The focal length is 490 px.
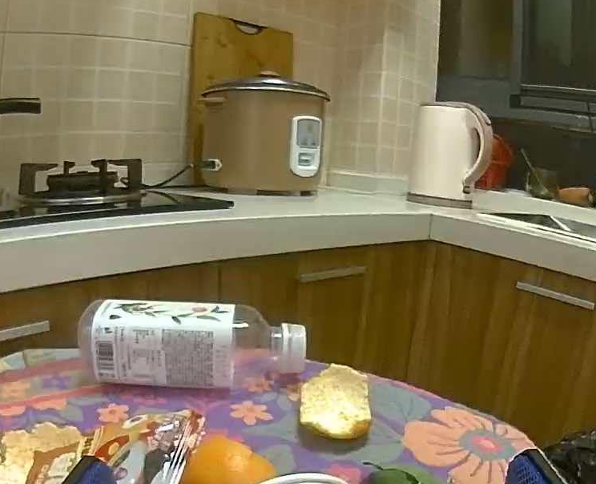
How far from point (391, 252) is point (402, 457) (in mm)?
578

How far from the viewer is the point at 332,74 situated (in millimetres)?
1476

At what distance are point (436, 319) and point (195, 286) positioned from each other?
20.16 inches

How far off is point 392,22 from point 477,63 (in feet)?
1.178

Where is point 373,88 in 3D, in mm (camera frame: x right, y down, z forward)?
(215, -453, 1383)

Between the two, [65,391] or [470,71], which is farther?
[470,71]

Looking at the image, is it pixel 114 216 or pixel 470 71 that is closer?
pixel 114 216

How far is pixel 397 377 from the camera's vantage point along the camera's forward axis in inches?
37.45

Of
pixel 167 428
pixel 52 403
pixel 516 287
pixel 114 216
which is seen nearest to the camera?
pixel 167 428

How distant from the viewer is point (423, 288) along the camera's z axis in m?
0.930

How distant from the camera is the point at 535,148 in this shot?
1332 millimetres

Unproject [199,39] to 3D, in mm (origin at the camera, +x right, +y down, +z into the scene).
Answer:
(-244, -511, 1143)

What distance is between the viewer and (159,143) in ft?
3.738

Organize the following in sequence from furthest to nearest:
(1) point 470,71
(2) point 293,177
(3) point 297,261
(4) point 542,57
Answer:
1. (1) point 470,71
2. (4) point 542,57
3. (2) point 293,177
4. (3) point 297,261

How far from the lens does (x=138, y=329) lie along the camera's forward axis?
357 millimetres

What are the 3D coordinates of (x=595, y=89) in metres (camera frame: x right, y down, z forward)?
(0.834, -0.472, 1.182)

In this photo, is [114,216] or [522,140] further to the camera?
[522,140]

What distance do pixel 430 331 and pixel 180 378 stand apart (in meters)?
0.660

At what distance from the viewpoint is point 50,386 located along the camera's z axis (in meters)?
0.367

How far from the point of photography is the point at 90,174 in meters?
0.752

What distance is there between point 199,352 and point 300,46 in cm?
121.2

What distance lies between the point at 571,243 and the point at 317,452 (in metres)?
0.596

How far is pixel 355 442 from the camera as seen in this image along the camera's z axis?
313 millimetres
